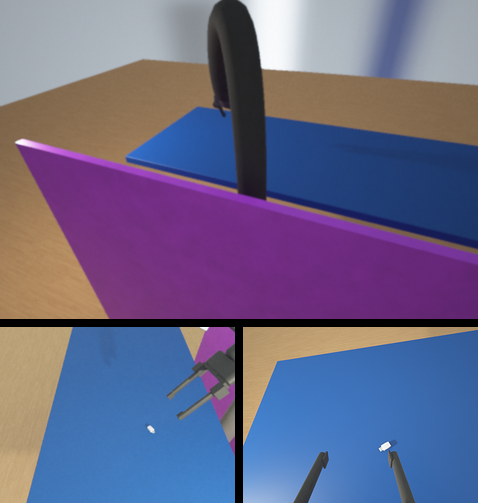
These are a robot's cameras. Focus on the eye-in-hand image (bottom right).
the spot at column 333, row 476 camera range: 0.299 meters
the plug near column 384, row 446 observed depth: 0.288 meters
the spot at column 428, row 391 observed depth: 0.319 meters
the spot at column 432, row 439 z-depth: 0.276 meters
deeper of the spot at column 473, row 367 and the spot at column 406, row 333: The spot at column 406, row 333
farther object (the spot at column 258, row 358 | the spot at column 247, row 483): The spot at column 258, row 358
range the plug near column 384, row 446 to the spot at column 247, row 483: 0.354 meters
